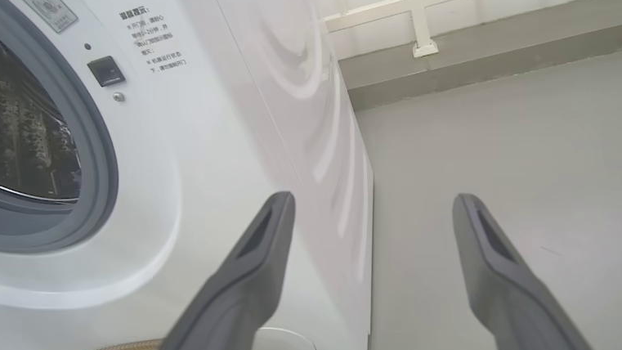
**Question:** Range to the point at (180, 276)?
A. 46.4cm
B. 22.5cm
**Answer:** A

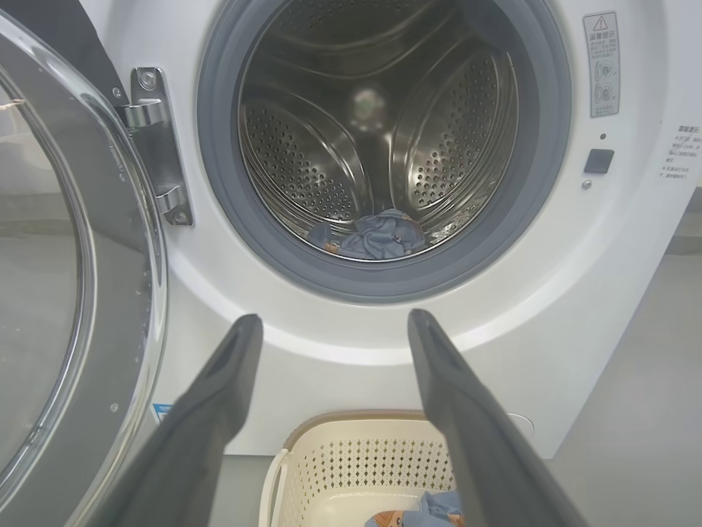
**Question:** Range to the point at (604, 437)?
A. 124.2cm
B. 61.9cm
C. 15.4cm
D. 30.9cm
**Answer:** B

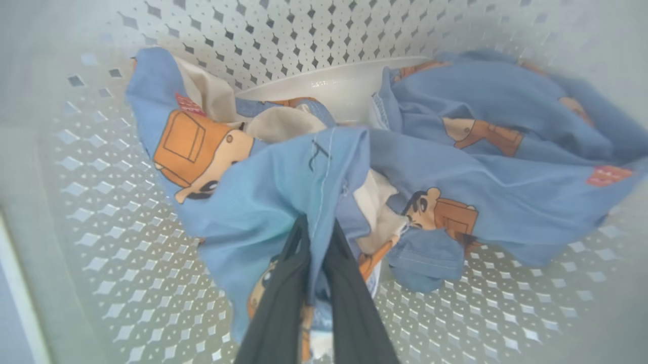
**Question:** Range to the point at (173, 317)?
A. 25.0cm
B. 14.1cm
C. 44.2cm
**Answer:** B

